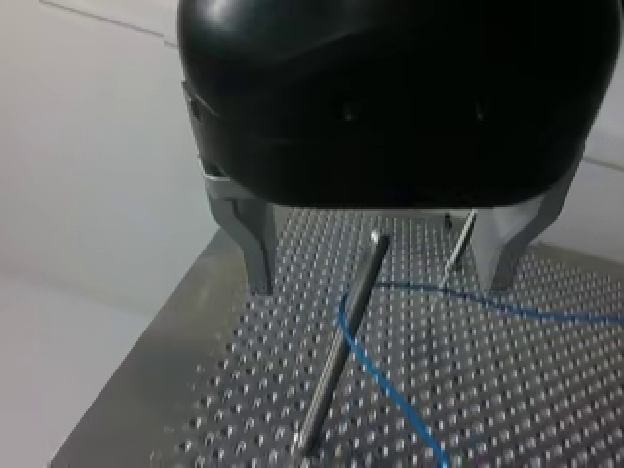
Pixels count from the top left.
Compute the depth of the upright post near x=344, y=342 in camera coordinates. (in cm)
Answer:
Approximately 33.3 centimetres.
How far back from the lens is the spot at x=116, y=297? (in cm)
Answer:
Its depth is about 149.2 centimetres.
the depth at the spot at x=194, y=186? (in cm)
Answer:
Looks like 133.4 centimetres.
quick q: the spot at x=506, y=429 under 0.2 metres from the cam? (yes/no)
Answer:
No.
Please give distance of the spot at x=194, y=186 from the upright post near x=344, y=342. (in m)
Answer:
Looks like 1.052 metres.
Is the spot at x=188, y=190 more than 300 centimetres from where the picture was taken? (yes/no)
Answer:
No.
